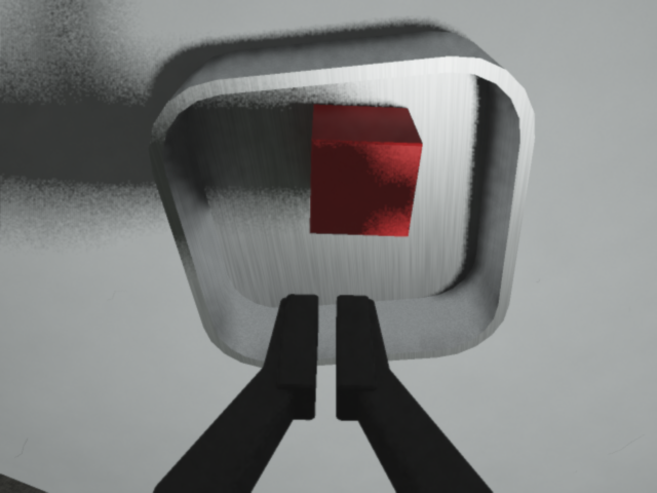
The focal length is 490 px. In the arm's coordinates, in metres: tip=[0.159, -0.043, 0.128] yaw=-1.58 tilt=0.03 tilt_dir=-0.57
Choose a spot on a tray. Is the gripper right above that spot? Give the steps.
Tray: pixel (263, 182)
Spot straight below the gripper: (327, 201)
Gap right in the picture ~ -0.029 m
Gap up in the picture ~ -0.012 m (measured in the arm's xy plane; from this camera angle, the point appears above the landing spot)
Picture right, in the arm's axes = (cos(yaw), sin(yaw)) = (cos(-1.58), sin(-1.58)) = (-0.009, -1.000)
Picture up, in the arm's axes = (-sin(yaw), cos(yaw)) = (1.000, -0.009)
Move = gap right * picture right + gap up * picture up = -0.029 * (-0.009, -1.000) + (-0.012) * (1.000, -0.009) = (-0.012, 0.029) m
Target = tip + move = (0.159, -0.043) + (-0.012, 0.029) = (0.147, -0.014) m
Distance to move = sqrt((-0.012)**2 + 0.029**2) = 0.031 m
Lined up (within 0.02 m)? 0.031 >= 0.02, so no
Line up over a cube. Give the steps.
Cube: pixel (363, 171)
Spot straight below the gripper: (327, 201)
Gap right in the picture ~ 0.012 m
Gap up in the picture ~ 0.013 m
Picture right, in the arm's axes = (cos(yaw), sin(yaw)) = (cos(-1.58), sin(-1.58)) = (-0.009, -1.000)
Picture up, in the arm's axes = (-sin(yaw), cos(yaw)) = (1.000, -0.009)
Move = gap right * picture right + gap up * picture up = 0.012 * (-0.009, -1.000) + 0.013 * (1.000, -0.009) = (0.013, -0.012) m
Target = tip + move = (0.159, -0.043) + (0.013, -0.012) = (0.172, -0.055) m
Distance to move = sqrt(0.013**2 + (-0.012)**2) = 0.018 m
Lined up to begin with (within 0.02 m)? 0.018 < 0.02, so yes
